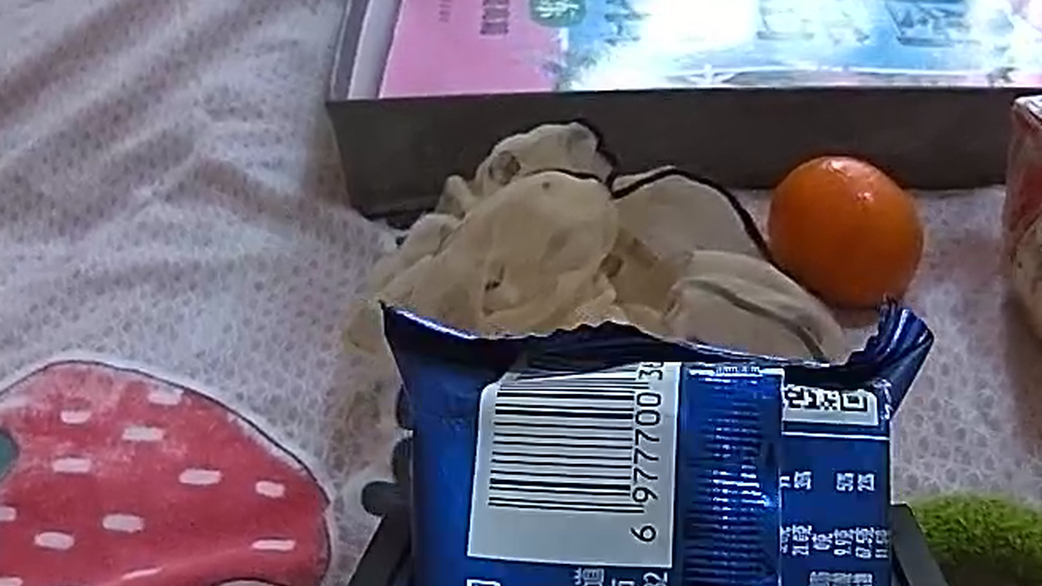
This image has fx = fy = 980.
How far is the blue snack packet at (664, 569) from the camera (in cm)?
10.3
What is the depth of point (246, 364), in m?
0.217
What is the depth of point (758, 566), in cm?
9.8
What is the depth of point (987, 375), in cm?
21.8
